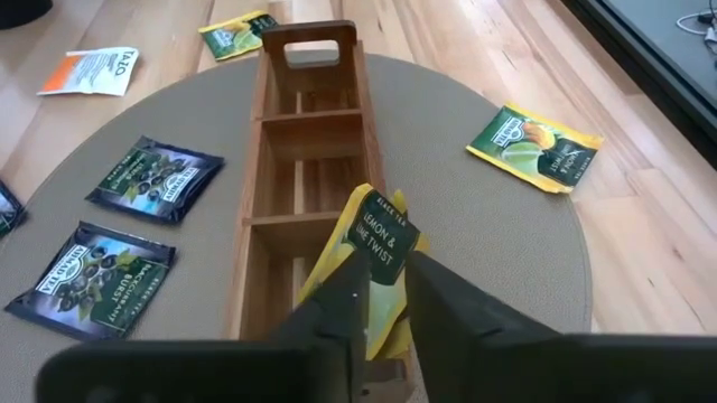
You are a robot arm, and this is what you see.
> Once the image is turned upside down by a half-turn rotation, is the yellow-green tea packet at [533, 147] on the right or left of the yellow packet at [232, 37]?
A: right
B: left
B
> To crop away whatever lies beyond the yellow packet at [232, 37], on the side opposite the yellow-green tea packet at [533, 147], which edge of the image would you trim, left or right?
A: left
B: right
A
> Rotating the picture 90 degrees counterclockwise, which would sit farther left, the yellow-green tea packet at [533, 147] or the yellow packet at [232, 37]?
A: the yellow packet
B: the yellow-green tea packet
A
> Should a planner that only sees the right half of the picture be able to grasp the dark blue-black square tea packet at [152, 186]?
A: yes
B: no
B
